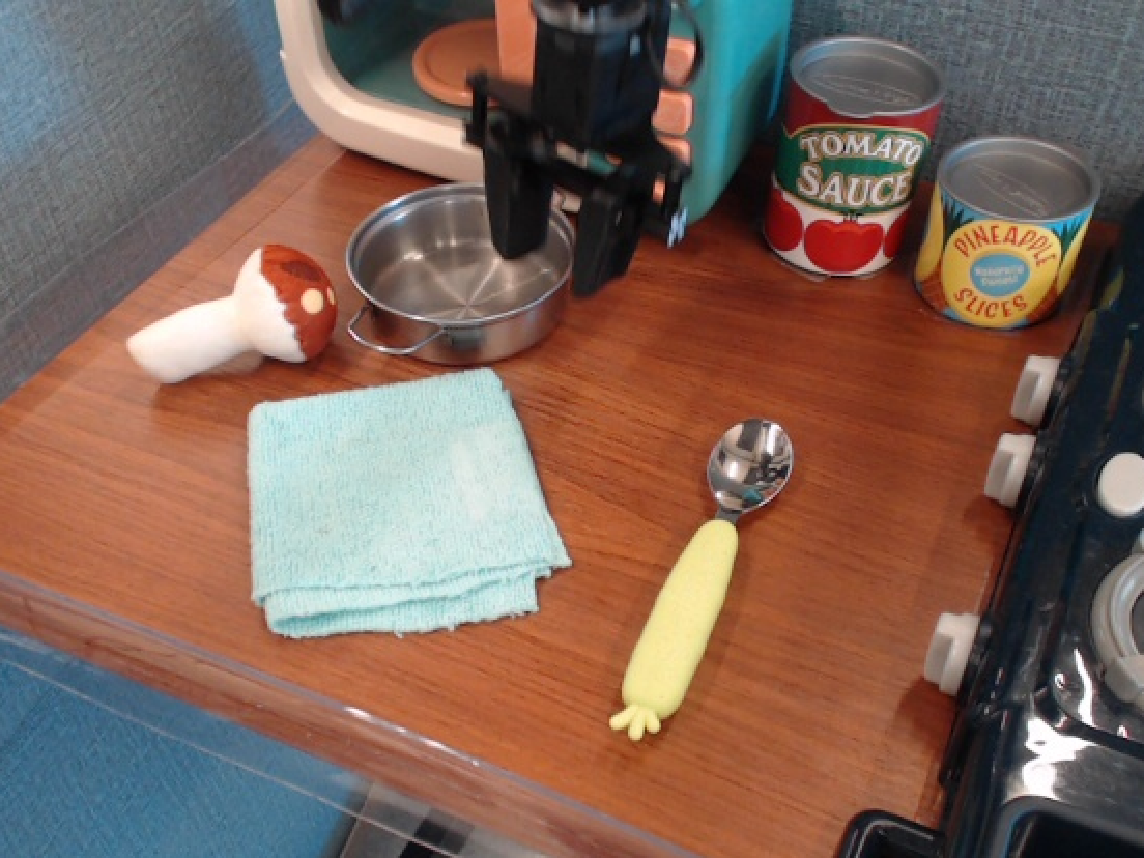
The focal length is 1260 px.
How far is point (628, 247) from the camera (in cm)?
49.7
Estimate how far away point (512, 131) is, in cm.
48.3
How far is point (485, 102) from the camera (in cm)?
49.0
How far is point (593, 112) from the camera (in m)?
0.45
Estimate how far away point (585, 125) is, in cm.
45.2
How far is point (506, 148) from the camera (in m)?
0.48
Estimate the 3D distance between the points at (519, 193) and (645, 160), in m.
0.06
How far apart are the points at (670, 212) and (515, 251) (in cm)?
8.1
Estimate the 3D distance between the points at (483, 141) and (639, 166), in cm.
7.8
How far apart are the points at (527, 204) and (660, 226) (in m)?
0.07
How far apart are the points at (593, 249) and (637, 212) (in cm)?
2.3
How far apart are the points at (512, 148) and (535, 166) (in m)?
0.01
